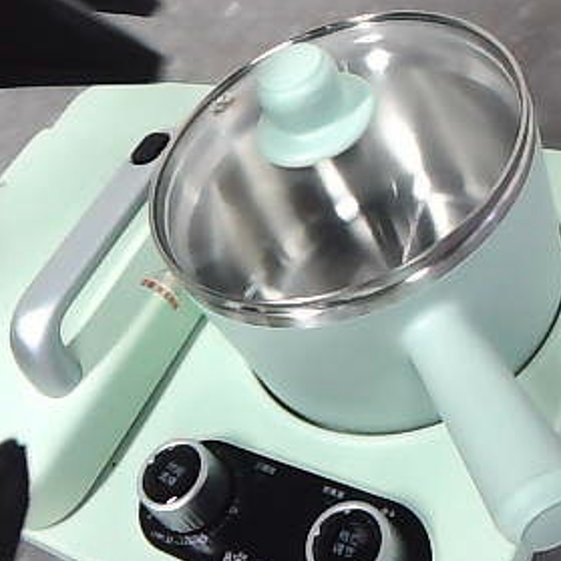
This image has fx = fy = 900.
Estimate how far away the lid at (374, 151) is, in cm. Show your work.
Real span ≈ 14.9 cm
Endpoints: (170, 260), (520, 74)
Span in the image = √((520 - 170)² + (260 - 74)²) = 396 px
Distance from the camera = focal length · real span / span in the image = 900 · 14.9 / 396 = 33.9 cm
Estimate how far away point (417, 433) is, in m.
0.36
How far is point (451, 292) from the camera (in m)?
0.31
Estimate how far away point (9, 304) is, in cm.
45.1
